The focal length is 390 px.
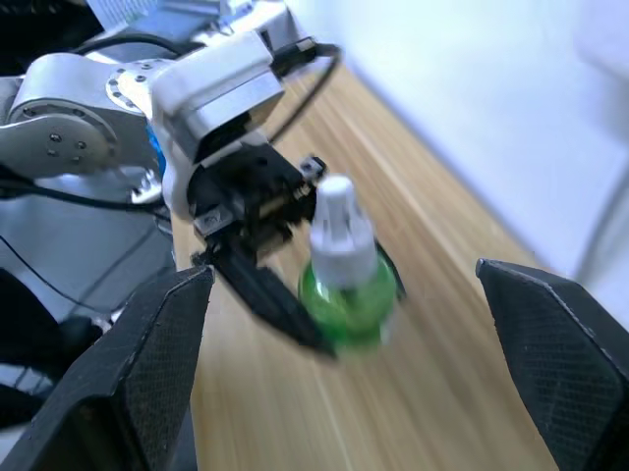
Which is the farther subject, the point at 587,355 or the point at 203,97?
the point at 203,97

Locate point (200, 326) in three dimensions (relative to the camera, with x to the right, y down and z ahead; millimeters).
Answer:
(-28, 22, 94)

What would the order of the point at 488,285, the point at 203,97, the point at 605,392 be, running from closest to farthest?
the point at 605,392 < the point at 488,285 < the point at 203,97

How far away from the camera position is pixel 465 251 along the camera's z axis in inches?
11.69

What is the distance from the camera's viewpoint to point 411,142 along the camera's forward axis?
411 millimetres

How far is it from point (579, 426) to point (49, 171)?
0.957 feet

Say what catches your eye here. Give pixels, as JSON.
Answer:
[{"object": "bottle", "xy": [347, 289]}]

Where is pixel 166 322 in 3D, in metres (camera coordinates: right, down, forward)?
(-0.028, 0.016, 0.074)

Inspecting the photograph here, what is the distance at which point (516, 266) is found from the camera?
94 millimetres

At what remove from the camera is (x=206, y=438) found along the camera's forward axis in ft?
0.796

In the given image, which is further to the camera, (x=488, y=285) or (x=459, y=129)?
(x=459, y=129)

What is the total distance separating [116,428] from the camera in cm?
5.9

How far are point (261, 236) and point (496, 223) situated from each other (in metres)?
0.211

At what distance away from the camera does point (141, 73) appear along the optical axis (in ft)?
0.773

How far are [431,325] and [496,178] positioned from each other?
0.166 metres

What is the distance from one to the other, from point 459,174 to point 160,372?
0.349 metres

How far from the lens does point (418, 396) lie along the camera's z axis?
0.762 ft

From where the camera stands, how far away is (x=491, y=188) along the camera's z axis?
0.345 m
